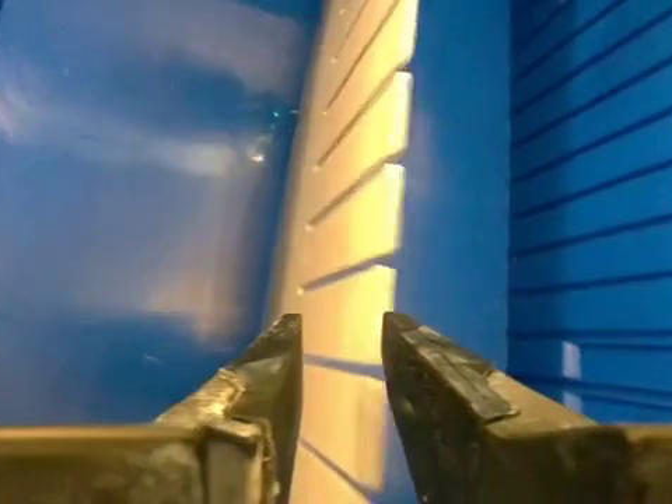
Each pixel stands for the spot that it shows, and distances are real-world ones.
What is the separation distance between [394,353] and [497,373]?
2.6 cm

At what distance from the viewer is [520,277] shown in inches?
11.17

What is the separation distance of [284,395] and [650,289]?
0.667ft

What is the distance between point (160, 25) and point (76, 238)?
5.24 inches

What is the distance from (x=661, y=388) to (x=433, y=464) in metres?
0.170

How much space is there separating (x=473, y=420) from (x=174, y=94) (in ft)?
0.812

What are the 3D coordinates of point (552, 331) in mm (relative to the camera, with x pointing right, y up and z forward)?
(118, -43, 255)

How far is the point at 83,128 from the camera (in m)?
0.234

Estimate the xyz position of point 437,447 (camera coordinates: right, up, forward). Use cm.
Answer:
(1.7, -3.3, 7.7)

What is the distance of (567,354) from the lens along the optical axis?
242 mm

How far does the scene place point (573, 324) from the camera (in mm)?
244

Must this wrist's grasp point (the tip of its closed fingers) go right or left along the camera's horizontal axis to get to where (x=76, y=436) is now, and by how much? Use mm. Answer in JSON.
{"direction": "left", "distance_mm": 23}

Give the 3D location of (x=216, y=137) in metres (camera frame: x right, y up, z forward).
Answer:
(-0.069, 0.065, 0.257)

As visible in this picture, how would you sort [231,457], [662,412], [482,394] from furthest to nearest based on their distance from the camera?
1. [662,412]
2. [482,394]
3. [231,457]

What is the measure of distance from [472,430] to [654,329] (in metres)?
0.187

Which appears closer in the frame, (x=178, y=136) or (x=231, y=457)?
(x=231, y=457)

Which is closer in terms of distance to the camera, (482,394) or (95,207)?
(482,394)

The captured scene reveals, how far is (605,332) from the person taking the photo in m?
0.227

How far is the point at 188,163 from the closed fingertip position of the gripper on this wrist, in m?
0.178

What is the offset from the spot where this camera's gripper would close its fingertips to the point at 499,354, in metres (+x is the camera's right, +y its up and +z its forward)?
(0.094, -0.042, 0.168)

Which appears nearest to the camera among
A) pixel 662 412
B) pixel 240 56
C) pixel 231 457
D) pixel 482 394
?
pixel 231 457

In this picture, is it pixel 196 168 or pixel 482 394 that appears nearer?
pixel 482 394

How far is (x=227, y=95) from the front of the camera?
26.3 centimetres

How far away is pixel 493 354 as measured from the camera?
27.6 cm

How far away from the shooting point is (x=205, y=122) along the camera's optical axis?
256 millimetres

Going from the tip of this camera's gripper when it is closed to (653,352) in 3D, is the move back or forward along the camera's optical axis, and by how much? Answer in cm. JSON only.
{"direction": "forward", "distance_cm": 9.5}

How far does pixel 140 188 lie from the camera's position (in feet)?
0.782
